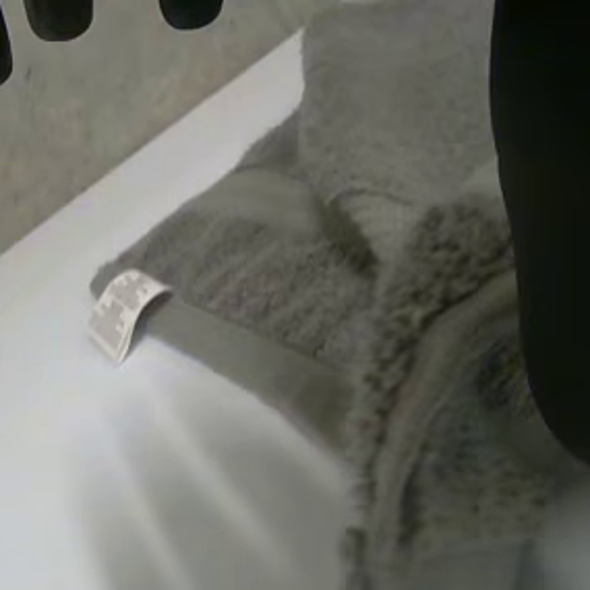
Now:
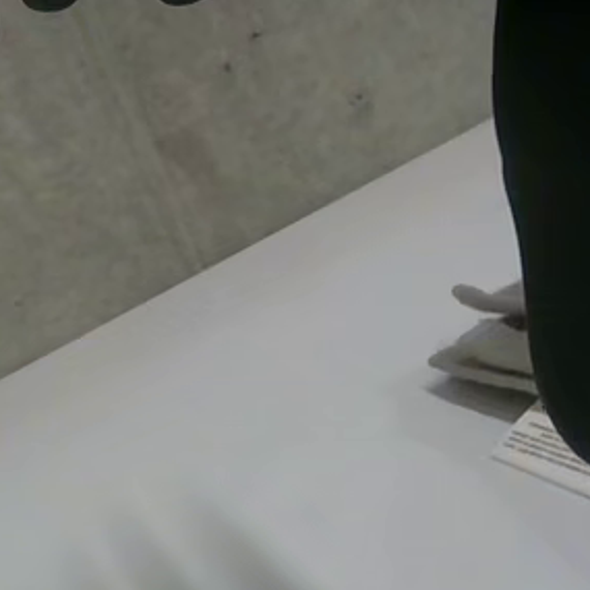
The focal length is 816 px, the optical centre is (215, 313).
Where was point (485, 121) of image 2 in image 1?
out of view
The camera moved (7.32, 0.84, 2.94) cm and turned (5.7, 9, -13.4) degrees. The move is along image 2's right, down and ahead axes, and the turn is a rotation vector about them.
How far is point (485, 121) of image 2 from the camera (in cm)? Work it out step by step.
Same point in image 1: out of view, so can't triangulate
Estimated depth ≈ 82.0 cm
